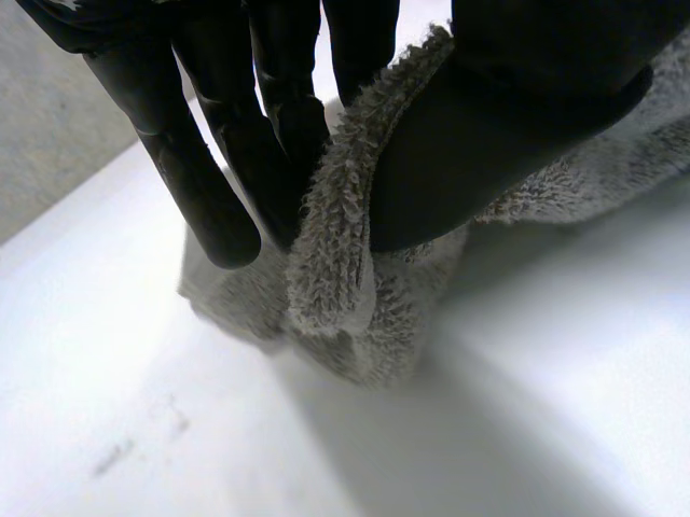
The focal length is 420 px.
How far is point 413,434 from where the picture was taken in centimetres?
18.2

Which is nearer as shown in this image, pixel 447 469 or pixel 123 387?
pixel 447 469

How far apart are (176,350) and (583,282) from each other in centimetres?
24.8

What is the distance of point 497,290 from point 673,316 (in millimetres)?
71

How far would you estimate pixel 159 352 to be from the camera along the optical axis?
293mm

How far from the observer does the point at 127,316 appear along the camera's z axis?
34.6 cm

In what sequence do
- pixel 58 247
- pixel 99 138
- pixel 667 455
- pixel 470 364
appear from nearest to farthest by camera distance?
pixel 667 455
pixel 470 364
pixel 58 247
pixel 99 138

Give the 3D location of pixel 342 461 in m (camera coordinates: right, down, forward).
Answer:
(-0.002, 0.088, 0.186)

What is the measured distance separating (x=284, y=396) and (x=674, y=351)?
17.4 centimetres

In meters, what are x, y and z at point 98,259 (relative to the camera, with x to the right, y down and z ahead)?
(-0.268, -0.003, 0.455)

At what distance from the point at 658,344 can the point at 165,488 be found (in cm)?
23.8

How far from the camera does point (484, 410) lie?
0.580 ft

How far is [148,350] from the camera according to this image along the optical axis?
0.301 metres

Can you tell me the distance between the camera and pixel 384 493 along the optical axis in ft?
0.562

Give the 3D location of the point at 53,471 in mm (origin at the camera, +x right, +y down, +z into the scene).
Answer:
(-181, 129, 259)

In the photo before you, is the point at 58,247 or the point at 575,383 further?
the point at 58,247

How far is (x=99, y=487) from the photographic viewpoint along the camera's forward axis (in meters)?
0.234

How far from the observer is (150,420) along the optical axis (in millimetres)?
252

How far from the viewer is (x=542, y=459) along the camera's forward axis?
6.24 inches

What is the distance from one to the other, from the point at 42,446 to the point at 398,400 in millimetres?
250

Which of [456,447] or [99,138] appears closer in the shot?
[456,447]

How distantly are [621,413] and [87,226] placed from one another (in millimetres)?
585

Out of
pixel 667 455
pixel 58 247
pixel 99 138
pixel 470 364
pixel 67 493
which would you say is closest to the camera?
pixel 667 455
